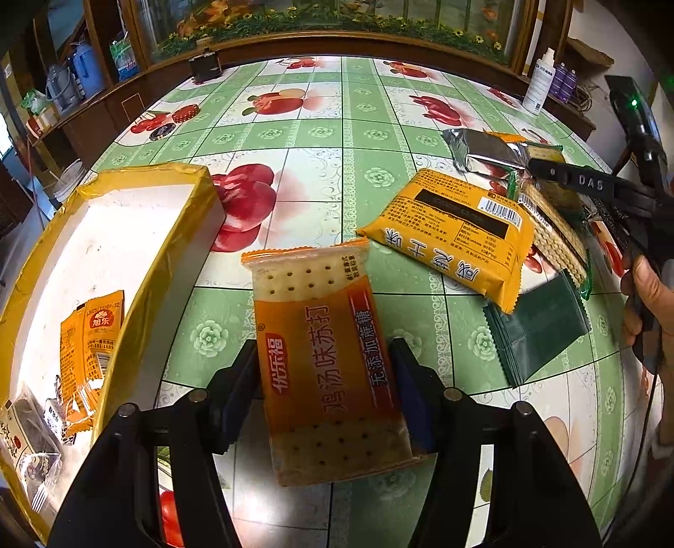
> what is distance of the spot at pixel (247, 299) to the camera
5 in
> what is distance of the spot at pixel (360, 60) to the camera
14 in
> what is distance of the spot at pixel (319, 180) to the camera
7 in
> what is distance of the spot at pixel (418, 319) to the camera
5 in
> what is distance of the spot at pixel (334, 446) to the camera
3 in
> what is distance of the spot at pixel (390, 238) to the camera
6 in
